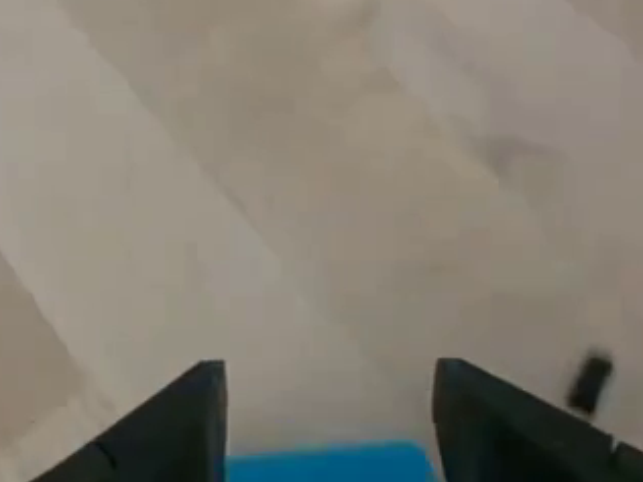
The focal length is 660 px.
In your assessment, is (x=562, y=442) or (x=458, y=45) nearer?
(x=562, y=442)

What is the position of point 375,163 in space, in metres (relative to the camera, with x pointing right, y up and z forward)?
(0.012, 0.017, 0.152)

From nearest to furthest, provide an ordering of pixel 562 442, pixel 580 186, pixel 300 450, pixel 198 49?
1. pixel 562 442
2. pixel 300 450
3. pixel 580 186
4. pixel 198 49

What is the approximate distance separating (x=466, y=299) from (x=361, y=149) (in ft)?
0.139

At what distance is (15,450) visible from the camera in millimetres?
129

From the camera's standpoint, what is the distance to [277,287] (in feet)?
0.462

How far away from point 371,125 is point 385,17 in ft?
0.105

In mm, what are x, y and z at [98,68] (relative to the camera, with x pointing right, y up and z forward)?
(-58, 45, 167)

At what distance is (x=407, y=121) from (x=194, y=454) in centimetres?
10.2

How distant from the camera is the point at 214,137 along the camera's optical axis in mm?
157

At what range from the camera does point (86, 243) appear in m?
0.147

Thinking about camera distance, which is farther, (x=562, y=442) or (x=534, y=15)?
(x=534, y=15)

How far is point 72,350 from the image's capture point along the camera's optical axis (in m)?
0.137

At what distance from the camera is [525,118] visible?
0.155 m

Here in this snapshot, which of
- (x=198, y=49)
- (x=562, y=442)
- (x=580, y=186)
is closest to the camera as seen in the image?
(x=562, y=442)

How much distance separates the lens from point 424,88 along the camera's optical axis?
0.525 ft

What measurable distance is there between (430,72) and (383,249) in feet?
0.156

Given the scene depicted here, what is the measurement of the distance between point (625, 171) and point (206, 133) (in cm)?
9.4

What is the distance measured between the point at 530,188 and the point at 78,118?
0.109 meters

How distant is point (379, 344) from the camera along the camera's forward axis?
0.135 m

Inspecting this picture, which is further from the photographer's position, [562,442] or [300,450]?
[300,450]

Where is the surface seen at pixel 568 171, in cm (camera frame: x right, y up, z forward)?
(5.4, 1.5, 14.9)

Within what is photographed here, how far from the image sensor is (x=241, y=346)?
13.6cm
